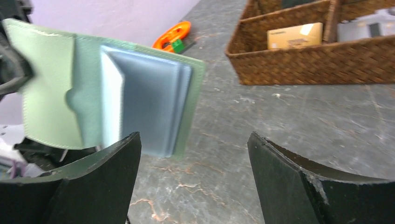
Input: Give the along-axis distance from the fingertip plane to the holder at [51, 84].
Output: 3.5 centimetres
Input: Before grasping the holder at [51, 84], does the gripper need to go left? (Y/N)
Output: Y
